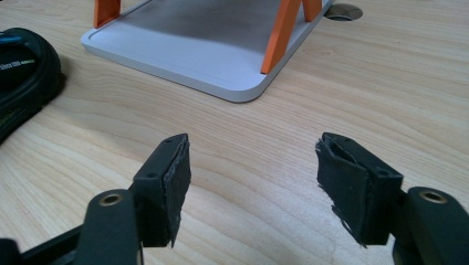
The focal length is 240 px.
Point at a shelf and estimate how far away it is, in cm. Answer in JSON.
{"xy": [210, 50], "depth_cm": 24.3}
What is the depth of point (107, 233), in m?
0.053
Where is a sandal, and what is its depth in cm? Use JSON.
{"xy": [25, 77], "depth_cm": 21.1}
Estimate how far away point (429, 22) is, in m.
0.265
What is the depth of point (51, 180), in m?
0.171
